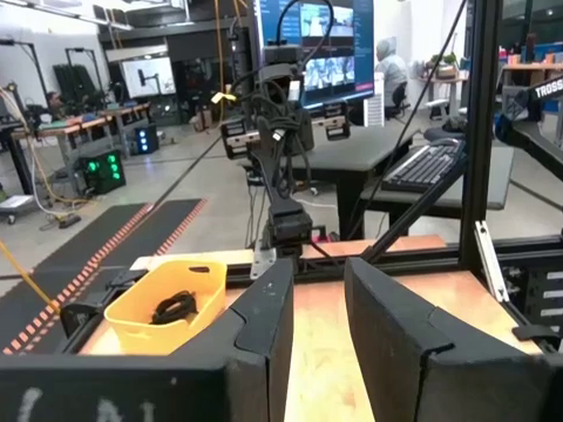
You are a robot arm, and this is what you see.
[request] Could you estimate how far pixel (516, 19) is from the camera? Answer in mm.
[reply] 4826 mm
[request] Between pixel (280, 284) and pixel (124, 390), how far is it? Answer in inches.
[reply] 2.1 in
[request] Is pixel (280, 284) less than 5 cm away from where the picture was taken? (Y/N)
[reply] N
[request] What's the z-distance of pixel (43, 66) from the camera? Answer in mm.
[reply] 4726 mm
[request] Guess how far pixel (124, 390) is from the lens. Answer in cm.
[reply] 3.5 cm
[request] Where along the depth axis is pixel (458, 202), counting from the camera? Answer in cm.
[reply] 90.8 cm
